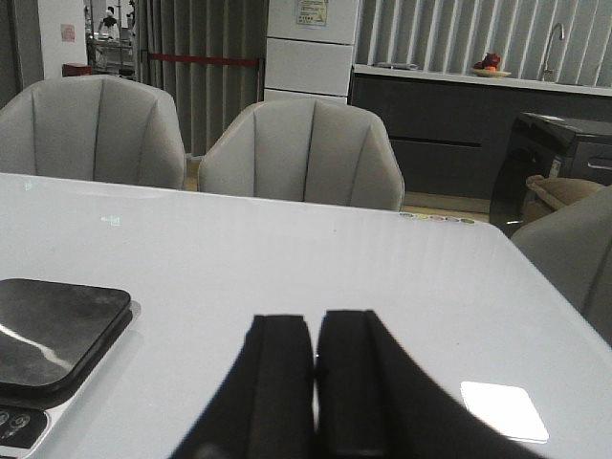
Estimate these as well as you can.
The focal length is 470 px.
Along the camera's viewing axis, pixel (x=606, y=398) is 16.9 inches out.
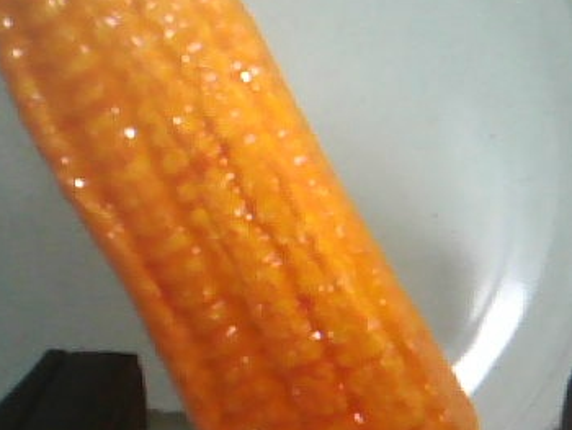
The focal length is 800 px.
Along the camera's viewing axis, pixel (x=5, y=0) is 4.8 inches out.
